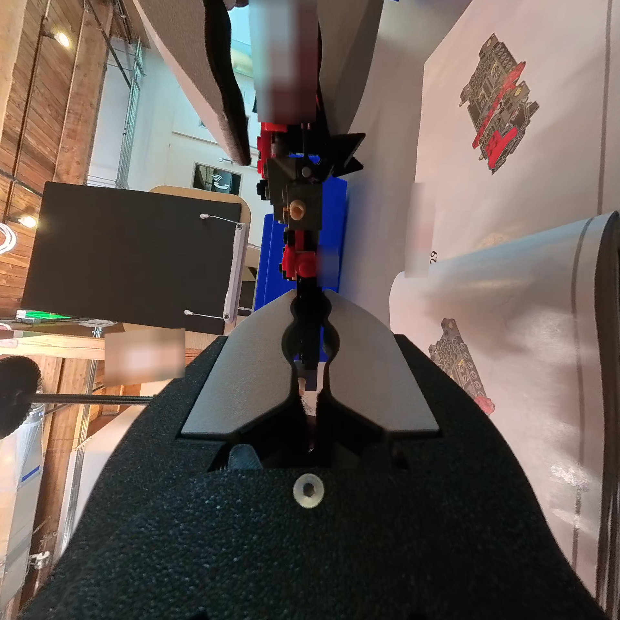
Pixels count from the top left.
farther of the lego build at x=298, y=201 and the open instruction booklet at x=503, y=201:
the open instruction booklet
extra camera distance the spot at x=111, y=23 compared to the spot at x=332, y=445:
141.1 inches
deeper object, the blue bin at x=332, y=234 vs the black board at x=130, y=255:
the black board
